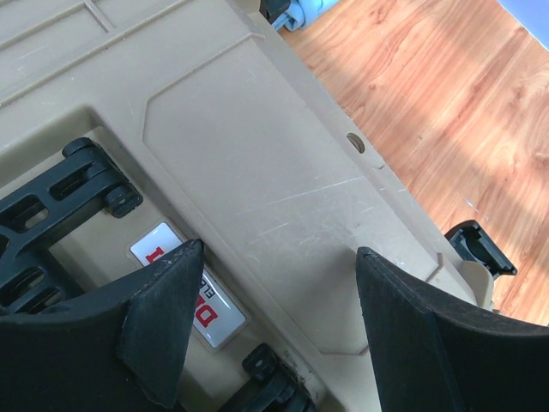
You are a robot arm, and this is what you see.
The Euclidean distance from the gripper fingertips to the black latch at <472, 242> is 177 mm.
